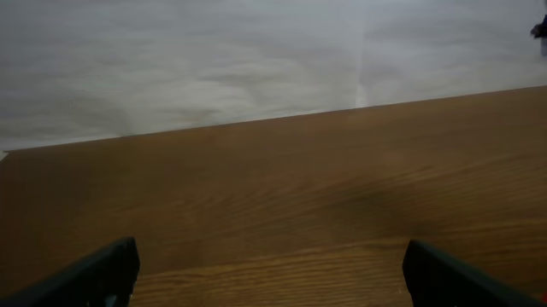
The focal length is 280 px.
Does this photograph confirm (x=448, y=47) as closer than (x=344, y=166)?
No

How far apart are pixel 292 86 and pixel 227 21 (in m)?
0.188

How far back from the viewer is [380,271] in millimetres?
279

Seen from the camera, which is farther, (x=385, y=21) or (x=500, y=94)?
(x=500, y=94)

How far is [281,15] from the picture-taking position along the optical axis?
1.769ft

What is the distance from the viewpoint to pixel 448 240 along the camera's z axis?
0.305 metres

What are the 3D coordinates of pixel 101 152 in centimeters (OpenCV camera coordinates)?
(-34.2, -0.4, 56.3)

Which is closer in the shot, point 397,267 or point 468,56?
point 397,267

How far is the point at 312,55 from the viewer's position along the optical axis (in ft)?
1.912

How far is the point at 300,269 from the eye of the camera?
28.9cm

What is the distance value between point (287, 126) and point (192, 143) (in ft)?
0.655

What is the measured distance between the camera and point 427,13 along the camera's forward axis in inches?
22.10

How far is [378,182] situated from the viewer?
1.323 ft

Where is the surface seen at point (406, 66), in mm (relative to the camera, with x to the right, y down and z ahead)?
(307, -197, 614)

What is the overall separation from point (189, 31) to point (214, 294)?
1.543 ft

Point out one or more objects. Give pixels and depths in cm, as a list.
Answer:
- pale wall (256, 60): 57.6 cm

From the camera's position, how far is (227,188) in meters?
0.423

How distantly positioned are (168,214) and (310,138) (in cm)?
29.1
